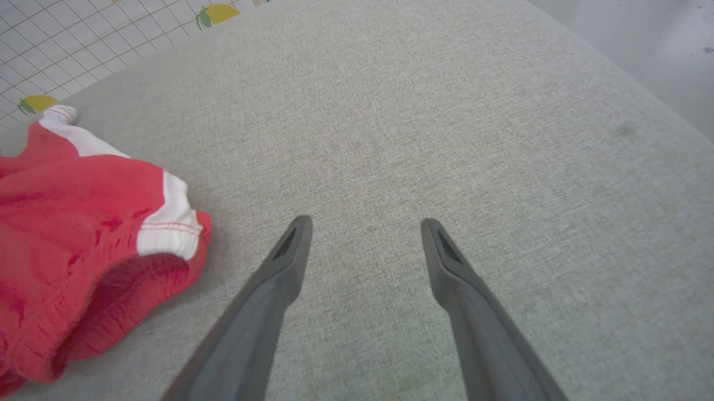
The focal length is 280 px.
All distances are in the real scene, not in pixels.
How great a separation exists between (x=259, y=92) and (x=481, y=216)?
175mm

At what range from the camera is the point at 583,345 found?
3.92 inches

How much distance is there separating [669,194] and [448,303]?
12.6 centimetres

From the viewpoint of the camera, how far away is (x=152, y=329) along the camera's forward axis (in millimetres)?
131

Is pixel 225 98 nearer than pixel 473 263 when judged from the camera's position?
No

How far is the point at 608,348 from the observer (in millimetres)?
97

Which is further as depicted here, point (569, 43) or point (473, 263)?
point (569, 43)

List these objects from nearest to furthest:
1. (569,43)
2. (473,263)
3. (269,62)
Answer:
(473,263)
(569,43)
(269,62)

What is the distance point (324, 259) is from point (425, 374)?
0.063 m

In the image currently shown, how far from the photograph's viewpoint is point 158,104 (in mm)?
225

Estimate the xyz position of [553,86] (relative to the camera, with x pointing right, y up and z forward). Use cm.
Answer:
(11.8, 6.8, 16.2)

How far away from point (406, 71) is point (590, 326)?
6.79 inches

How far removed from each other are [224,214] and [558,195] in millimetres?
172

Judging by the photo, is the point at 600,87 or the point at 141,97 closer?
the point at 600,87

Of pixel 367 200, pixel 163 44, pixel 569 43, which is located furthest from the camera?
pixel 163 44

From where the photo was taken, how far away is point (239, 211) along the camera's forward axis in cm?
15.3

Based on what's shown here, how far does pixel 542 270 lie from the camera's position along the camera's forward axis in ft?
0.376

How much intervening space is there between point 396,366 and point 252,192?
114 millimetres

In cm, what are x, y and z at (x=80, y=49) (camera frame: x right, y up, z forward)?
(-64.9, 35.2, 61.1)

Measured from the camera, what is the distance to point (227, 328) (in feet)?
0.205

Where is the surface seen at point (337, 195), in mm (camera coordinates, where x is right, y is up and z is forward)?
(-11, 2, 148)

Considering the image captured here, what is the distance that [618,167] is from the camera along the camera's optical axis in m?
0.130

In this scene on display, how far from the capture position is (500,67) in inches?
6.98
